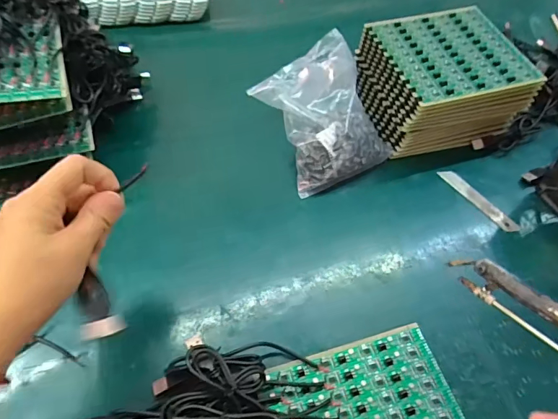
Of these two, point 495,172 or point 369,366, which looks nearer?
point 369,366

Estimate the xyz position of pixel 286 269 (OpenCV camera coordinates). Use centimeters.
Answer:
(0.7, 5.9, 40.5)

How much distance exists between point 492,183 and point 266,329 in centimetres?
30.8

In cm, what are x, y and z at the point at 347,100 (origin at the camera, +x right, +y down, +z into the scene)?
(7.3, -11.6, 44.3)

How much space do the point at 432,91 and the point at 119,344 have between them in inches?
15.25

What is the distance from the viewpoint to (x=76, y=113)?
44.5 cm

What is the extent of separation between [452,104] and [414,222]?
0.425 ft

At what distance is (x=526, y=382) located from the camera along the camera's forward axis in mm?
353

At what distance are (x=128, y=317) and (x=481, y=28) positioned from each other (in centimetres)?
50.1

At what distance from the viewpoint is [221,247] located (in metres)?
0.42

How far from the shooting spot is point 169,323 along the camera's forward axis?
1.220 ft

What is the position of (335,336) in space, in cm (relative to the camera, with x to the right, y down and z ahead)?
(5.0, 11.3, 37.2)

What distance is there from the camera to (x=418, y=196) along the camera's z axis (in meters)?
0.46

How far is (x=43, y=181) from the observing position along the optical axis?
0.852 ft

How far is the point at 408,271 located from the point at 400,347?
7.7cm

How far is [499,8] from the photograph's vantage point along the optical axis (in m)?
0.72

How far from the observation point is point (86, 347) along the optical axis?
35.7cm

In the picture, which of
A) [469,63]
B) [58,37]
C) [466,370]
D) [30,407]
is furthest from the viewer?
[469,63]

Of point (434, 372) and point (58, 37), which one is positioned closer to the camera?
point (434, 372)

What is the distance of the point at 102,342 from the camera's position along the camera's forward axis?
14.22 inches

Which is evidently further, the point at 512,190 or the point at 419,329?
the point at 512,190

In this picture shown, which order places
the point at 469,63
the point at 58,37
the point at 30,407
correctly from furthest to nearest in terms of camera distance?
the point at 469,63 → the point at 58,37 → the point at 30,407

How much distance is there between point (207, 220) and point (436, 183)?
25.8cm
